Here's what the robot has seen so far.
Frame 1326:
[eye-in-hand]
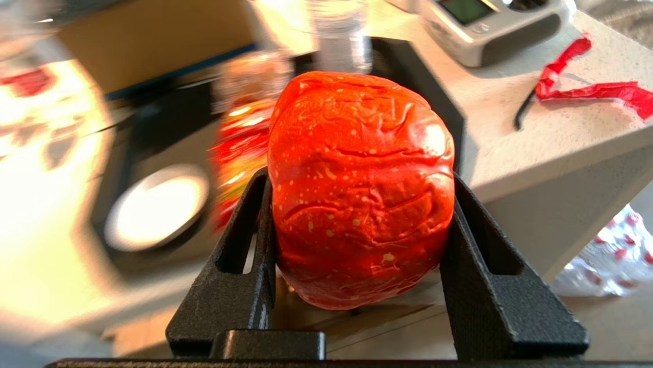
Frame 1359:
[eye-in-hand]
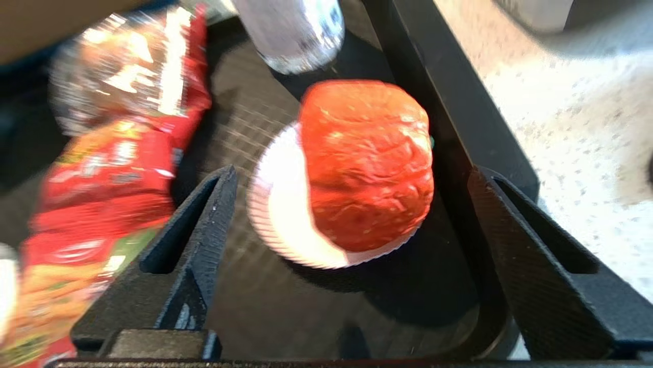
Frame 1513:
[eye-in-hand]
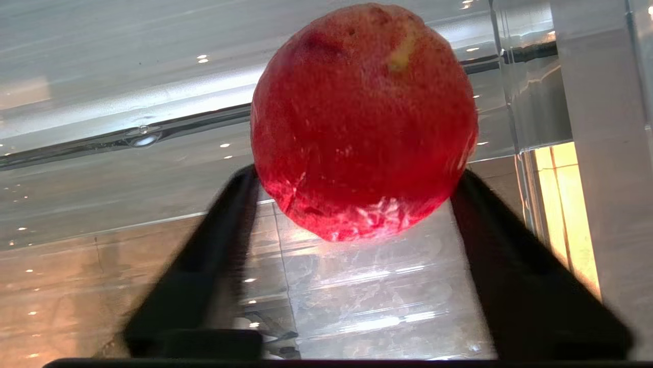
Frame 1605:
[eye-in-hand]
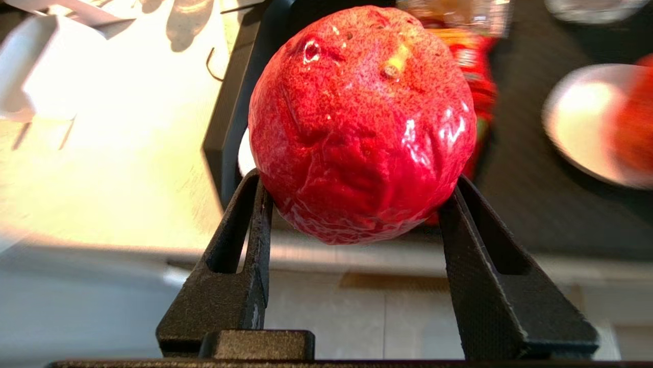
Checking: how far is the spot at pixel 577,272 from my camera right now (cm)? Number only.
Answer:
22.1
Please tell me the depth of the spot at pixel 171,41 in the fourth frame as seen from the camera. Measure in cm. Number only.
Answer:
44.8
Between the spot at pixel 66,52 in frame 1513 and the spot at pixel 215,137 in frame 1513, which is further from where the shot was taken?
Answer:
spot at pixel 215,137 in frame 1513
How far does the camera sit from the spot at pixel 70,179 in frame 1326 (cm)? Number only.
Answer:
48.4
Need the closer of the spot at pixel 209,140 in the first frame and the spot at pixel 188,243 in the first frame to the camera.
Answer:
spot at pixel 188,243 in the first frame
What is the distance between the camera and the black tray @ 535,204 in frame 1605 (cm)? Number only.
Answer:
24.6
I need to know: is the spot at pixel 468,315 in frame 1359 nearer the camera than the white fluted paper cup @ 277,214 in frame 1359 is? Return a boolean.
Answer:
True
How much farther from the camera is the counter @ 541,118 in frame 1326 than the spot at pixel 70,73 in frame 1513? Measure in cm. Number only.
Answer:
18.5
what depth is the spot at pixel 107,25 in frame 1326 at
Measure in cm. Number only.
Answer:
46.9
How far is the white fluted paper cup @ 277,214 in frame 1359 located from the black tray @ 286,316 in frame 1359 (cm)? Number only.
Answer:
5.5
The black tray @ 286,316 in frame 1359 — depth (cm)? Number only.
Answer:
17.0
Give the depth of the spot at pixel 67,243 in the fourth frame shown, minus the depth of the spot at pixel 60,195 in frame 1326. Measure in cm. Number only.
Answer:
-11.3
